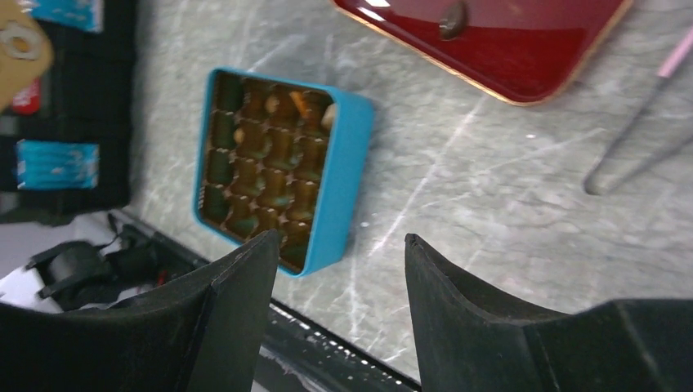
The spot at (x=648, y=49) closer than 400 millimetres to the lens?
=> yes
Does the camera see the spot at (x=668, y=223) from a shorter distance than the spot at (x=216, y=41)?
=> yes
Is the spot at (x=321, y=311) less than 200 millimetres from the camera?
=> no
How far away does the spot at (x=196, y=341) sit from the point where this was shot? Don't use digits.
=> seventy-three millimetres
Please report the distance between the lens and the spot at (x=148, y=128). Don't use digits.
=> five hundred sixty-two millimetres
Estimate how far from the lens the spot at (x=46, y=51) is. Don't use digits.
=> three hundred eight millimetres
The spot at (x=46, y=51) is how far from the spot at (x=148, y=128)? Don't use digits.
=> two hundred sixty-one millimetres
